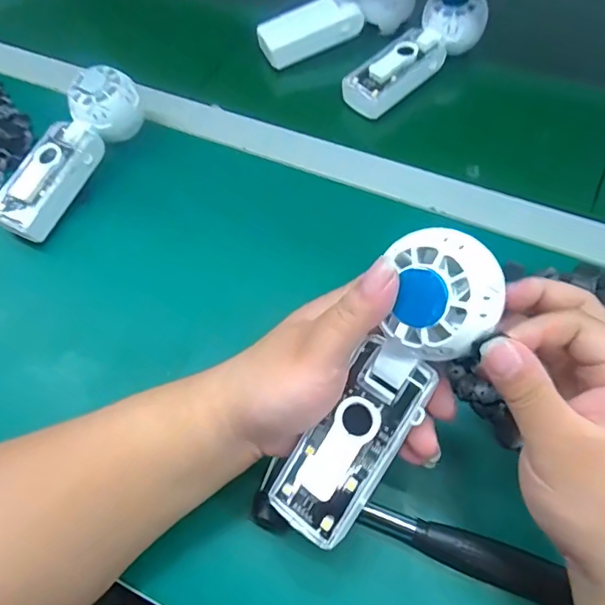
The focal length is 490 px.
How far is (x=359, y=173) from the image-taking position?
455mm

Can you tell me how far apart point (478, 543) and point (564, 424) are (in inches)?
4.48

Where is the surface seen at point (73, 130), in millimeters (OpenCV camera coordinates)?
(-203, -152, 446)

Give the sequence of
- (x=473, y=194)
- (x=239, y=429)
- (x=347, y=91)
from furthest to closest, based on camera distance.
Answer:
(x=347, y=91)
(x=473, y=194)
(x=239, y=429)

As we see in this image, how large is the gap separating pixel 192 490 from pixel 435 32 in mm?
473

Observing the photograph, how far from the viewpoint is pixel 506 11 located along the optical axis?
0.580 m

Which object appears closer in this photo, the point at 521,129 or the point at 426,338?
the point at 426,338

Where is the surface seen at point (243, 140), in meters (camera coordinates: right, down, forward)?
(-0.056, -0.155, 0.479)

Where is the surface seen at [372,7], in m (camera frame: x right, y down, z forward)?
(0.074, -0.310, 0.522)

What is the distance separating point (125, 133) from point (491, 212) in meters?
0.336

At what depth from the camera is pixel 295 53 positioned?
1.707 ft

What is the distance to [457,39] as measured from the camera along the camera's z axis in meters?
0.493

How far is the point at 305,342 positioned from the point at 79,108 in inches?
13.50

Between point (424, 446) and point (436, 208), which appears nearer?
point (424, 446)

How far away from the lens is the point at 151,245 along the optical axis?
51.2 centimetres

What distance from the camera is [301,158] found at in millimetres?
468

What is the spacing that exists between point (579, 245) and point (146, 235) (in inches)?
15.69

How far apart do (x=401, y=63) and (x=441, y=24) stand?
62 mm

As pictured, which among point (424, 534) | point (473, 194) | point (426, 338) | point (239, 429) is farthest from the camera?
point (473, 194)

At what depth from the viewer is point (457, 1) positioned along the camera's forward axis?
49.2cm

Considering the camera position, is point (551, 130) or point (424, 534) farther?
point (551, 130)

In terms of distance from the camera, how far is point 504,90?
54.2cm

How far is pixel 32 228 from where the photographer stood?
16.41 inches
